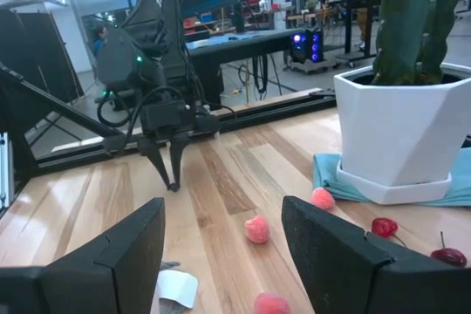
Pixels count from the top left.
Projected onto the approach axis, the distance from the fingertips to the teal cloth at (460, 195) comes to 19 cm.
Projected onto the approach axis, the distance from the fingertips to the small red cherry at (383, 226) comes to 15 cm.
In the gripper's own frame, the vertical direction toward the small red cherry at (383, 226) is down.
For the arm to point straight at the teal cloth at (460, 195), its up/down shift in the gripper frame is 9 cm down.
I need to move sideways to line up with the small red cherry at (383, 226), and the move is 18 cm to the right.
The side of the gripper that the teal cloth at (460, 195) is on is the right.
